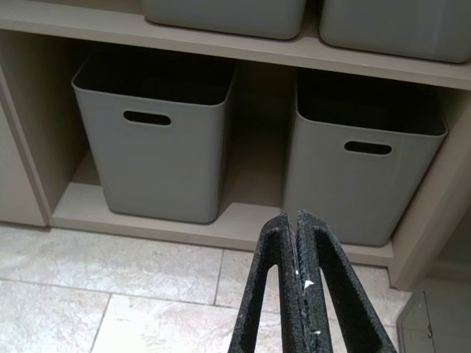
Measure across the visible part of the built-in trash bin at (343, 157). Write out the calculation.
Real span ≈ 24.4 cm
Edges: (289, 151), (426, 168)
Span in pixels = √((426 - 289)² + (168 - 151)²) = 138 px
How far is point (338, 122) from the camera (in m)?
0.93
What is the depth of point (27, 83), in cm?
72.6
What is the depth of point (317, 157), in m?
0.76
